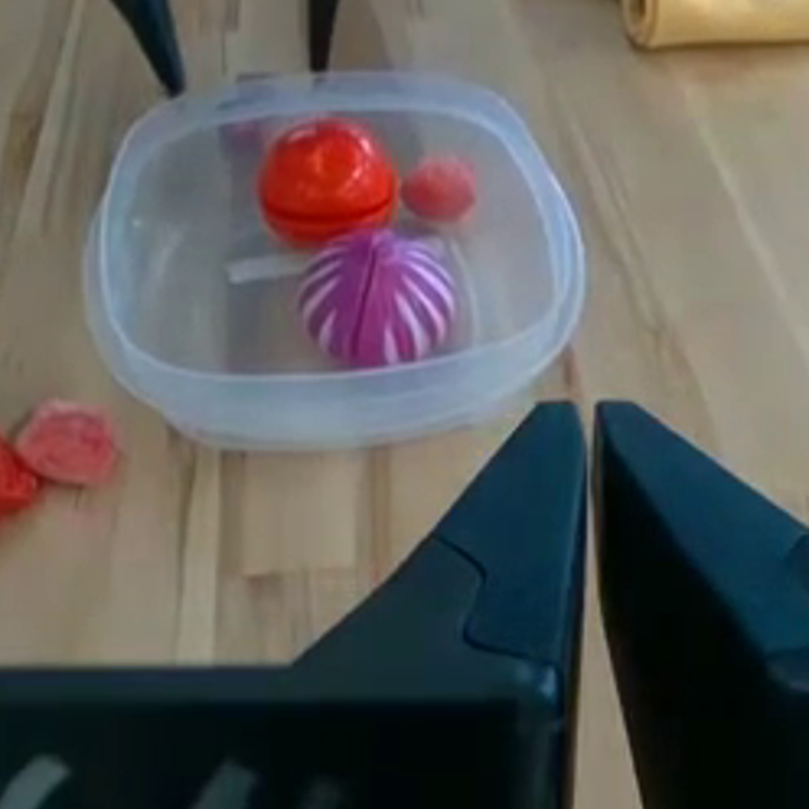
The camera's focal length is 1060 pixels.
Q1. If this photo were flipped top-to-bottom, would the red tomato-like toy at (327, 174) appear to the left or right of the fruit at (66, 435)?
A1. right

Q2. With the gripper at the image centre, which of its sides is more likely to bump the fruit at (66, 435), left or right?
A2. left

